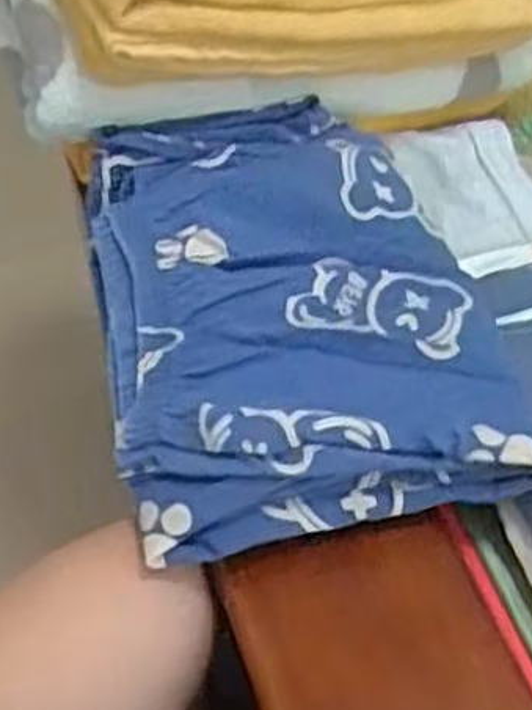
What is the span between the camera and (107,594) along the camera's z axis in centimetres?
51.1

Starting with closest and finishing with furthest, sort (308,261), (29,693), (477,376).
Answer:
(29,693) → (477,376) → (308,261)

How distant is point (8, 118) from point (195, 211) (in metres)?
1.175

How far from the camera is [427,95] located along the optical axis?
2.328 feet

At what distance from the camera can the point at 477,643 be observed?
0.495 m

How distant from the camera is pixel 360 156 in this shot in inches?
26.14

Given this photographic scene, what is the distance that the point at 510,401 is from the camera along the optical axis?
0.537 metres

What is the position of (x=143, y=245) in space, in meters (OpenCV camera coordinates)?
(-0.069, -0.062, 0.606)

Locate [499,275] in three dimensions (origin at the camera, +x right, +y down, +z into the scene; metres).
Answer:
(0.142, -0.048, 0.649)

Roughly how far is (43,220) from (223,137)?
36.58 inches

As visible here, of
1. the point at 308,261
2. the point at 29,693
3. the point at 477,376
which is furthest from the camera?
the point at 308,261

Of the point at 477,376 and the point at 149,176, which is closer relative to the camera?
the point at 477,376

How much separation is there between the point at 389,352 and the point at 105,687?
0.214 metres

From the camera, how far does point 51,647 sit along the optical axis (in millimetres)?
499

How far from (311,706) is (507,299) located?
0.268m

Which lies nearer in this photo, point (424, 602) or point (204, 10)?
point (424, 602)

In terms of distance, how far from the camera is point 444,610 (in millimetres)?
503

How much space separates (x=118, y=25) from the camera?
0.562 m

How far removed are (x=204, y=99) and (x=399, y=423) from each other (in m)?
0.241

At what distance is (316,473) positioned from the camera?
508mm

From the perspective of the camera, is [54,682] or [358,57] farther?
[358,57]

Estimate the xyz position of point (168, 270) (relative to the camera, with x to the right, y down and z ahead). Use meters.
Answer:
(-0.054, -0.046, 0.594)

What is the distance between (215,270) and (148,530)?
156 millimetres
